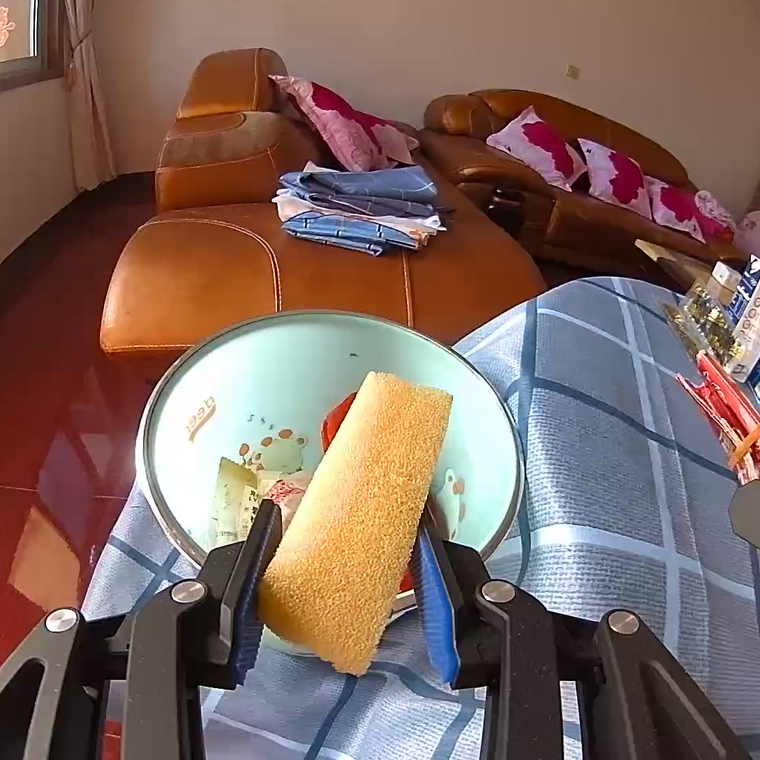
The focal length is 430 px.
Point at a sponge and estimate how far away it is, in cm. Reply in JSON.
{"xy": [361, 511], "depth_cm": 10.2}
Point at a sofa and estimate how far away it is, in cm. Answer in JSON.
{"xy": [215, 275], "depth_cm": 79.4}
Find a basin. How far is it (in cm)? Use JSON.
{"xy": [173, 435], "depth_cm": 24.9}
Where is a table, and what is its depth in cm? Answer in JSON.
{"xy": [619, 435], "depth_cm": 23.2}
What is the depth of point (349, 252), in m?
0.85
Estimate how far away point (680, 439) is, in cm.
24.4
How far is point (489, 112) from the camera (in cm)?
183.7
